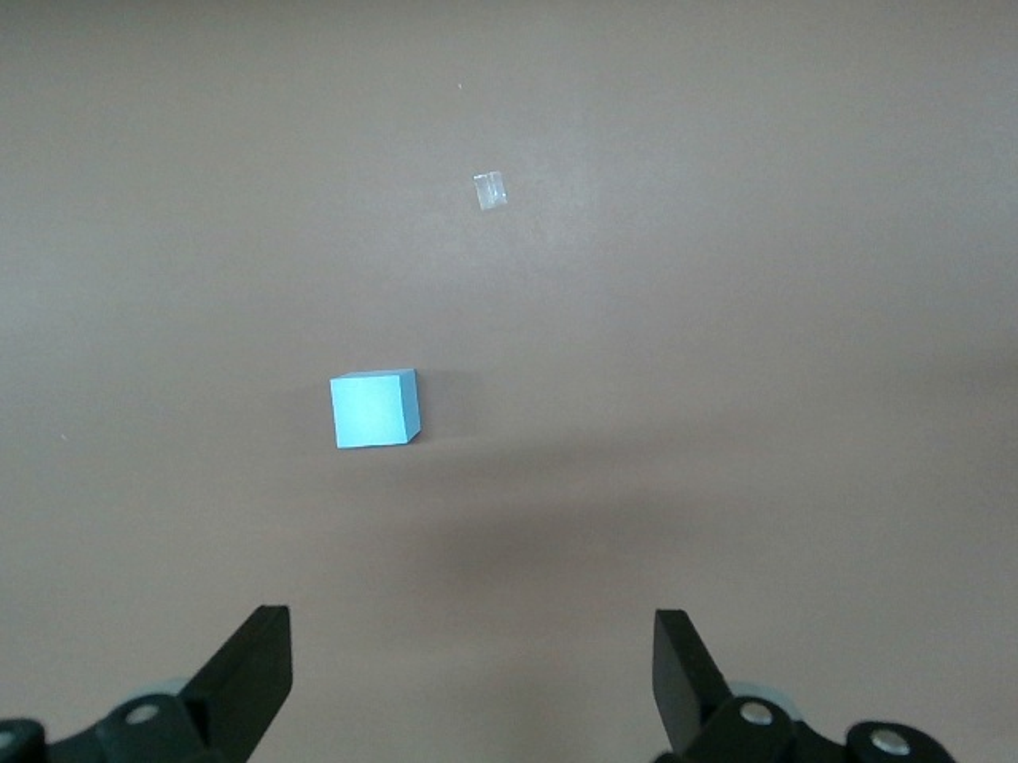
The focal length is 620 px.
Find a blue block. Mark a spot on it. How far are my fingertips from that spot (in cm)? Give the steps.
Where the fingertips would meet: at (475, 621), depth ≈ 16.4 cm
Blue block: at (374, 407), depth ≈ 51.9 cm
Ahead = object depth - fingertip depth = 51.9 - 16.4 = 35.5 cm
Right of the fingertips ≈ -10.7 cm
Down from the fingertips ≈ -4.6 cm
Total distance = √(ahead² + right² + down²) = √(35.5² + (-10.7)² + (-4.6)²) = 37.4 cm
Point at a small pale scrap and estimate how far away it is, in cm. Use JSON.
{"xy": [492, 189], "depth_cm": 54.5}
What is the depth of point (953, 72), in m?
0.52
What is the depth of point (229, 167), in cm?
55.1
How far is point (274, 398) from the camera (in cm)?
58.0
